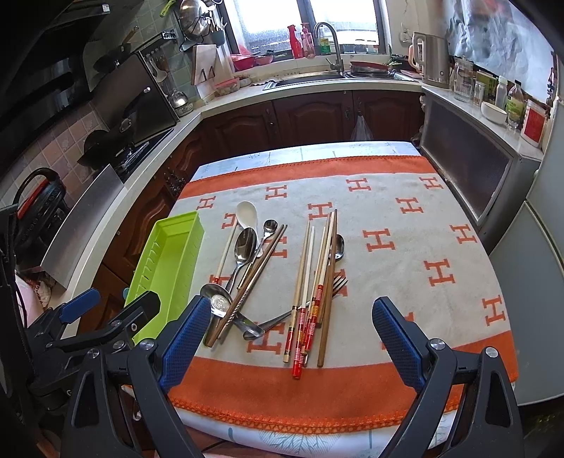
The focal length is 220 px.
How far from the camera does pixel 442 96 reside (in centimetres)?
57.3

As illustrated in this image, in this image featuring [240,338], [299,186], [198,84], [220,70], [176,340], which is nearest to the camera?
[176,340]

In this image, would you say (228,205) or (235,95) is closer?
(228,205)

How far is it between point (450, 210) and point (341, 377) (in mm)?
365

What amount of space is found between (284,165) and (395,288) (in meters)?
0.395

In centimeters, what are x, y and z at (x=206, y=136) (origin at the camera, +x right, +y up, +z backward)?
(-42.8, 53.2, -93.4)

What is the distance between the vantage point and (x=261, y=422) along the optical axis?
193mm

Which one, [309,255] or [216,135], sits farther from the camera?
[216,135]

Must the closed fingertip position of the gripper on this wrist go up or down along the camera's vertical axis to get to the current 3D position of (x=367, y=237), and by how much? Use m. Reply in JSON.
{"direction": "up", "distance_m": 0.044}

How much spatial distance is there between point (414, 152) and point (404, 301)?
446 mm

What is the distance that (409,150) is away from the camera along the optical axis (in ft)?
1.638

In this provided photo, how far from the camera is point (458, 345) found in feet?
0.663

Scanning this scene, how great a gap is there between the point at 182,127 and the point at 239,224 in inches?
26.08

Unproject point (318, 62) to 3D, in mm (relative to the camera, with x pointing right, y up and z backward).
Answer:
(177, 1176, -1042)

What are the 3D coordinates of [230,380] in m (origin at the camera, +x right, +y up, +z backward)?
(-0.081, -0.184, -0.237)

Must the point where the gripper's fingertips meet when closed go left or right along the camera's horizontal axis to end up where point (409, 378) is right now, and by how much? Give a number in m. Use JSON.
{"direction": "right", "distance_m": 0.048}

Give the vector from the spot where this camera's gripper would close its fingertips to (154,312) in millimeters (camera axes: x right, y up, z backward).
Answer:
(-104, -16, -2)

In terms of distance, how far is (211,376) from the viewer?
0.243m

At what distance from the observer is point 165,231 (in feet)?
1.406

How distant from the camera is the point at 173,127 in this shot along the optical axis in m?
0.800

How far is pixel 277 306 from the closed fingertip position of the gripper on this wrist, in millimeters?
179

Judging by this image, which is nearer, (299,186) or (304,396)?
(304,396)

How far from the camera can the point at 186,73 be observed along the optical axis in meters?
0.789

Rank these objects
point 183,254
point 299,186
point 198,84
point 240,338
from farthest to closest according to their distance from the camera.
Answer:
point 198,84 > point 299,186 > point 183,254 > point 240,338

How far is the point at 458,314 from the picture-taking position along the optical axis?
0.745ft

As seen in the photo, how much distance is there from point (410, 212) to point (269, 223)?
0.266 meters

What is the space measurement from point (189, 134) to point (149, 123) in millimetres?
264
